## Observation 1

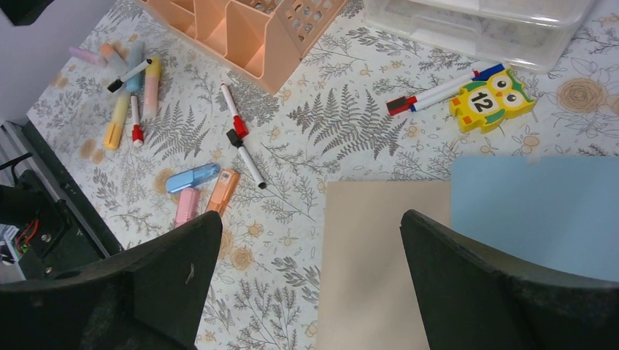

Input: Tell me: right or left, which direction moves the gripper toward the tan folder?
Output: right
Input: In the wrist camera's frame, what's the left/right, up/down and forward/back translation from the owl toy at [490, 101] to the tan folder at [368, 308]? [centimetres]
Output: 13.0cm to the left, 20.7cm down, 1.4cm back
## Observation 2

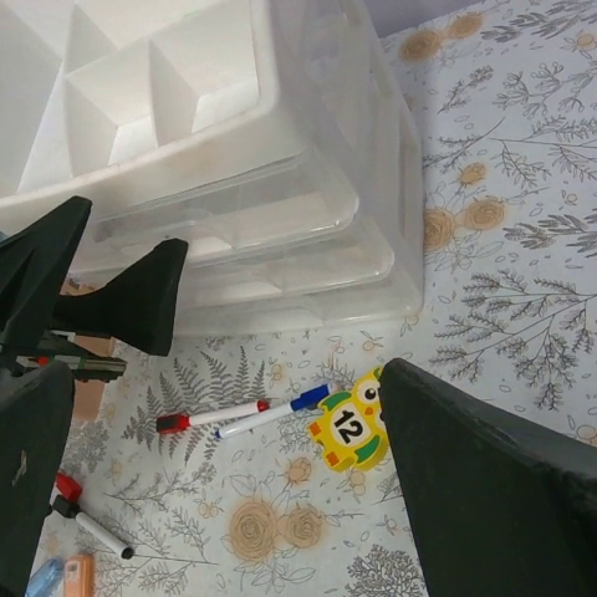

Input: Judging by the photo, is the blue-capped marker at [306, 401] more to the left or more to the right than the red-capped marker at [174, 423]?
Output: right
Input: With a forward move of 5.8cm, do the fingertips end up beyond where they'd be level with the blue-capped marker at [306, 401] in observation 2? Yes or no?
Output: no
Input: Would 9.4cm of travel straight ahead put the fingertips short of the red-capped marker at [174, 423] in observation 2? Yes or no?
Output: yes
